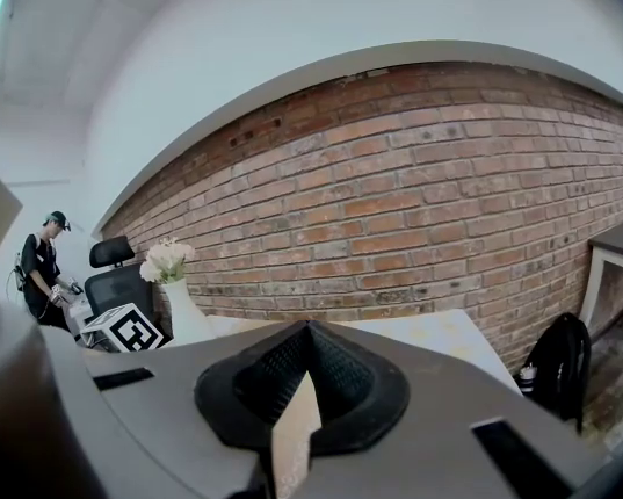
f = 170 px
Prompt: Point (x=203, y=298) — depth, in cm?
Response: 82.2 centimeters

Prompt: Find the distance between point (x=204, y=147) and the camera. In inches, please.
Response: 24.5 inches

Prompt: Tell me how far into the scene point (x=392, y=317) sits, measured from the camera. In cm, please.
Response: 56.0 centimeters

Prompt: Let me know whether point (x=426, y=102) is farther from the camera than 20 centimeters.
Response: Yes

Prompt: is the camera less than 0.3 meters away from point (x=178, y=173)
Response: No

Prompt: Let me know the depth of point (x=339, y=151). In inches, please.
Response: 19.3 inches

